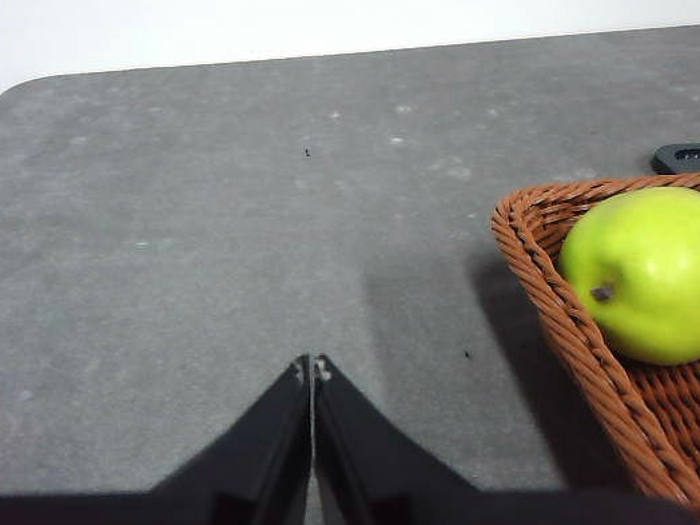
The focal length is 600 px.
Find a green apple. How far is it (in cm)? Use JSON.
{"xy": [644, 259], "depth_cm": 22.9}
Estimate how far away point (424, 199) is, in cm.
42.6
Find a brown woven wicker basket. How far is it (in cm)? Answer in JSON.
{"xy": [671, 405], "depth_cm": 24.6}
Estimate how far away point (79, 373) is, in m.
0.30
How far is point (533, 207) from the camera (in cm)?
29.4
